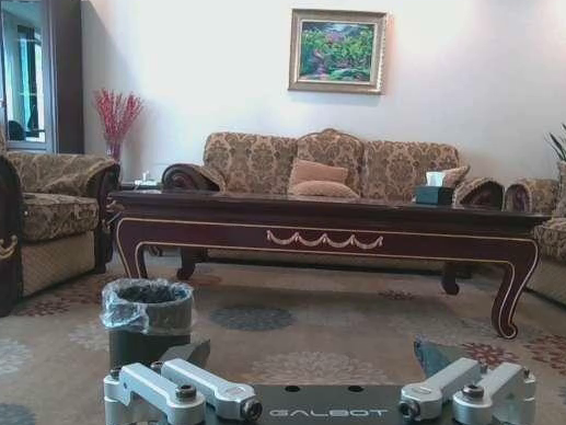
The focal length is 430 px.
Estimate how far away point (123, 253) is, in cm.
174.1
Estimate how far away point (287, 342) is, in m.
1.589
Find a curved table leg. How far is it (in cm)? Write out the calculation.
Location: (520, 267)
Edge pixels: (500, 335), (527, 242)
Span in the image = sqrt((527 - 500)**2 + (335 - 242)**2) = 97 px
Real span ~ 39.3 cm
Depth = focal length * real span / span in the image = 430 * 39.3 / 97 = 174.2 cm
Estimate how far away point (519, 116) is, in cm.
362.7
